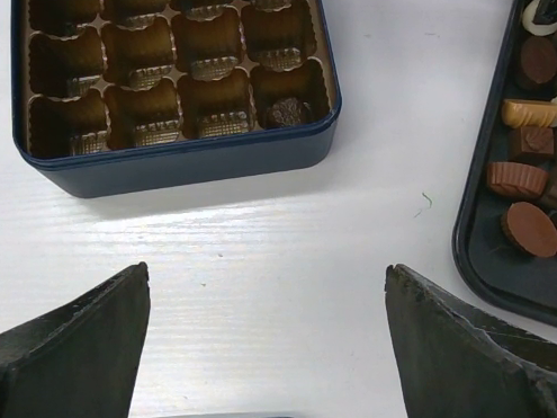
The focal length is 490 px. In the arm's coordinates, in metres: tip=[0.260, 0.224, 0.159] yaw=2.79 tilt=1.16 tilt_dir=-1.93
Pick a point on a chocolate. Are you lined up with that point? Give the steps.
Chocolate: at (530, 233)
Spot straight below the gripper: (266, 313)
Offset right in the image ≈ 0.158 m
Offset up in the image ≈ 0.045 m
Image right, in the arm's axes = (cos(yaw), sin(yaw)) = (cos(2.79), sin(2.79)) = (-0.939, 0.344)
Image up, in the arm's axes = (-sin(yaw), cos(yaw)) = (-0.344, -0.939)
Move = offset right × image right + offset up × image up = 0.158 × (-0.939, 0.344) + 0.045 × (-0.344, -0.939) = (-0.164, 0.012) m
Target = tip + move = (0.260, 0.224) + (-0.164, 0.012) = (0.096, 0.236) m
Distance to move = √((-0.164)² + 0.012²) = 0.164 m
Lined up (within 0.02 m)? 0.164 ≥ 0.02, so no
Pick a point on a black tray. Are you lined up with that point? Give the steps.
Black tray: at (520, 282)
Spot straight below the gripper: (266, 313)
Offset right in the image ≈ 0.156 m
Offset up in the image ≈ 0.018 m
Image right, in the arm's axes = (cos(yaw), sin(yaw)) = (cos(2.79), sin(2.79)) = (-0.939, 0.344)
Image up, in the arm's axes = (-sin(yaw), cos(yaw)) = (-0.344, -0.939)
Move = offset right × image right + offset up × image up = 0.156 × (-0.939, 0.344) + 0.018 × (-0.344, -0.939) = (-0.153, 0.037) m
Target = tip + move = (0.260, 0.224) + (-0.153, 0.037) = (0.107, 0.261) m
Distance to move = √((-0.153)² + 0.037²) = 0.157 m
Lined up (within 0.02 m)? 0.157 ≥ 0.02, so no
